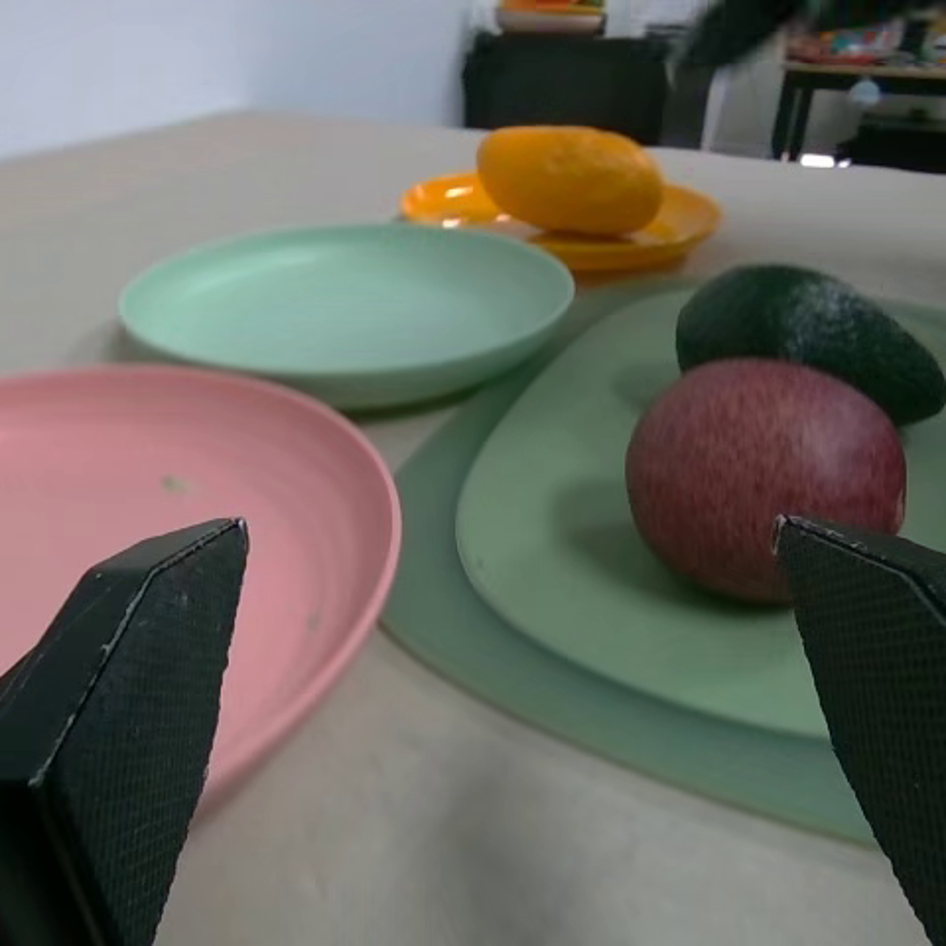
Operator: The yellow oval fruit seen at 552,176 wider than 0.1 m? True or false?
Robot: False.
Operator: When the yellow oval fruit seen at 552,176 is the comparison point, does the avocado sit farther from the camera or closer to it?
Robot: Closer.
Operator: In the frame, is the yellow oval fruit seen at 552,176 to the right or to the left of the avocado?
Robot: Left.
Operator: vertically in the picture, does the yellow oval fruit seen at 552,176 go down or up to reach the red-purple fruit seen at 749,442?
Robot: Down.
Operator: Would carrying the yellow oval fruit seen at 552,176 to the red-purple fruit seen at 749,442 move it farther from the camera or closer to the camera?
Robot: Closer.
